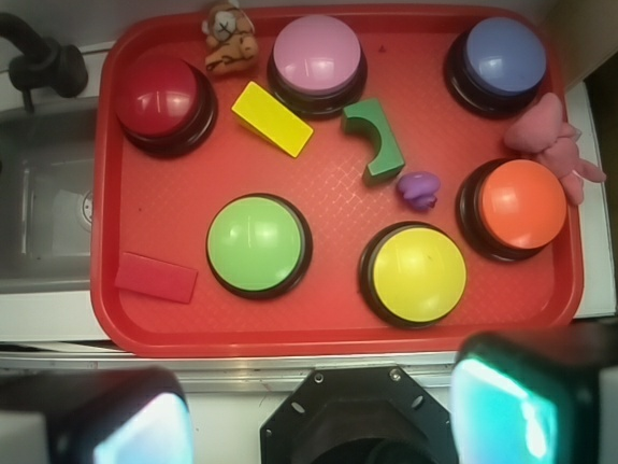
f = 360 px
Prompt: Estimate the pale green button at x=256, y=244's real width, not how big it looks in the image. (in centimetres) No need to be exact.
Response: approx. 8 centimetres

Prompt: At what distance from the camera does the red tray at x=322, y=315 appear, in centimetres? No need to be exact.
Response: approx. 29 centimetres

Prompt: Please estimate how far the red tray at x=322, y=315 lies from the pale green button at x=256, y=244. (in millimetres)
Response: approx. 80 millimetres

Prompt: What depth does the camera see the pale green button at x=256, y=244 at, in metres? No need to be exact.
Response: approx. 0.26 metres

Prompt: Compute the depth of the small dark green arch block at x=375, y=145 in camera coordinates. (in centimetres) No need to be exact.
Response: approx. 29 centimetres

